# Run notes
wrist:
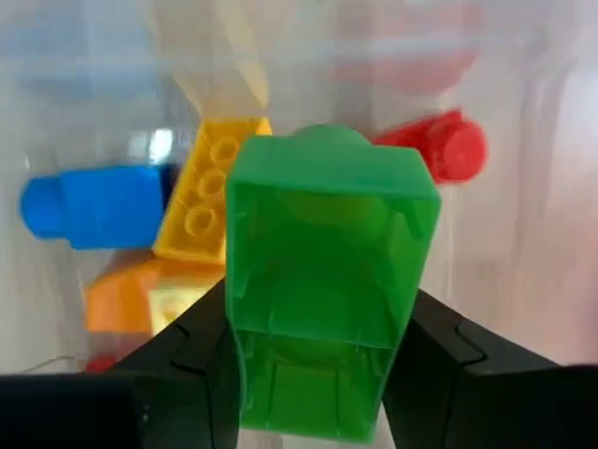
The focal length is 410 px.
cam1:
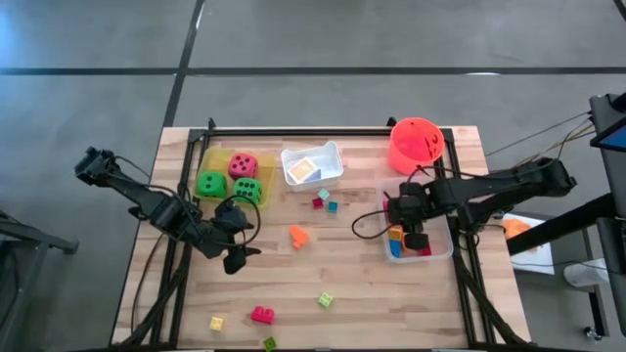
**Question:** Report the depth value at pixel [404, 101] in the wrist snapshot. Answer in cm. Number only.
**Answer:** 20.2

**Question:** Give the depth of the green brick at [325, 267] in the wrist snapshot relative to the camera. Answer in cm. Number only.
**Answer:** 7.5

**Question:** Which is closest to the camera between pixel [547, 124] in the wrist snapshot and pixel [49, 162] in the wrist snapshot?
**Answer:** pixel [49, 162] in the wrist snapshot

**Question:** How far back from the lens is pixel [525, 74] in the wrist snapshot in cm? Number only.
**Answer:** 21.0

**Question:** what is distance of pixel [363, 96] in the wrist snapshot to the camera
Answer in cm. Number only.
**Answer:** 19.8

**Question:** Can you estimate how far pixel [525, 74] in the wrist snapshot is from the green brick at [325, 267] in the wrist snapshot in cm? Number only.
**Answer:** 19.3

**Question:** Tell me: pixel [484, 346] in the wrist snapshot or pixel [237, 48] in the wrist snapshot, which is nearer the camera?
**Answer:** pixel [484, 346] in the wrist snapshot

